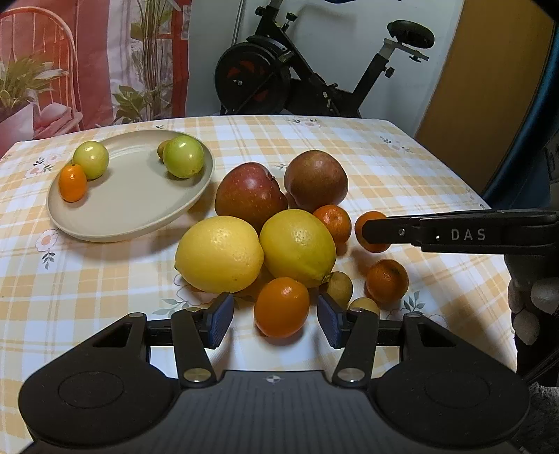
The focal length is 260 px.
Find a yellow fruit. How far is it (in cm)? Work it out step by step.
Location: (220, 256)
Opposite edges: (175, 254), (263, 254)
Span in the image = 263 − 175 = 88 px
Real span ≈ 6.1 cm
Depth = focal length × real span ÷ span in the image = 260 × 6.1 ÷ 88 = 18.0 cm
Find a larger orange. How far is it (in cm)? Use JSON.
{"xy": [282, 305], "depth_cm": 14.6}
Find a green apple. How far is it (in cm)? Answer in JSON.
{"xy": [92, 155], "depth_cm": 23.3}
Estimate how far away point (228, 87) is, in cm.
128.8
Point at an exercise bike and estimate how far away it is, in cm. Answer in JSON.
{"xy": [255, 82], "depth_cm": 119.0}
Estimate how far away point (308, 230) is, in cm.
18.5
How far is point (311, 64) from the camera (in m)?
1.26
